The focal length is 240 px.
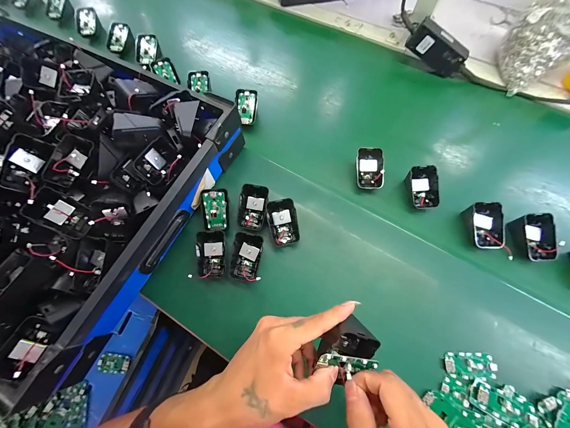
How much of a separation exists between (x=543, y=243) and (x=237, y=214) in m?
0.470

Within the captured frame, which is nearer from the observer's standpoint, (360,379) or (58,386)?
(360,379)

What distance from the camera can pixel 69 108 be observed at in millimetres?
365

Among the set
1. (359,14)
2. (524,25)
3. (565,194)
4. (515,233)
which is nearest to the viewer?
(515,233)

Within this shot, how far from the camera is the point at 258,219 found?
1.274 feet

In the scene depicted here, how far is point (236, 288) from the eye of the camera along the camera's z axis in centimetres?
36.4

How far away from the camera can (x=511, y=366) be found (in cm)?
31.5

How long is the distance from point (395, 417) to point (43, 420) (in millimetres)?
606

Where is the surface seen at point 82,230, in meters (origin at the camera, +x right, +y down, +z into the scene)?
(-0.276, 0.022, 0.326)

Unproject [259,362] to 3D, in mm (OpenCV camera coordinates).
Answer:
(-22, 127, 206)

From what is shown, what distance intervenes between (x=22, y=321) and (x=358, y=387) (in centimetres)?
37.8

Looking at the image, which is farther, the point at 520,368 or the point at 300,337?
the point at 520,368

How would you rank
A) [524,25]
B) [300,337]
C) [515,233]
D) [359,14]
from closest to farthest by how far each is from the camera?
[300,337], [515,233], [524,25], [359,14]

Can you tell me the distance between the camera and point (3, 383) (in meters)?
0.267

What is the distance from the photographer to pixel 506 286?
36.4cm

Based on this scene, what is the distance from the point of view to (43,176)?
31.7 centimetres

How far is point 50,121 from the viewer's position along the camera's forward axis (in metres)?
0.354

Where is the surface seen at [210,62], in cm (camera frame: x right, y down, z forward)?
(-17.1, -34.9, 55.3)

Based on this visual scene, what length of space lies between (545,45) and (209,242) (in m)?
0.699

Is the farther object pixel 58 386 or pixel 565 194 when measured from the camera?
pixel 565 194

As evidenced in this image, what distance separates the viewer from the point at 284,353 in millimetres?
208

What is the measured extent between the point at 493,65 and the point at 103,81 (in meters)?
0.794

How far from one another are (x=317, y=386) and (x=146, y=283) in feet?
0.965
